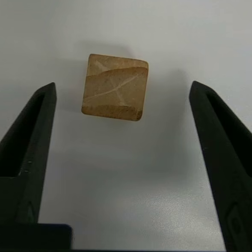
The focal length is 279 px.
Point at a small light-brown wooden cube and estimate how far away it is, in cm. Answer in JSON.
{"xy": [115, 88], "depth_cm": 11.1}
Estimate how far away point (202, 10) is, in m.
0.14
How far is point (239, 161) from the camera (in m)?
0.08
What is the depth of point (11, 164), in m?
0.09
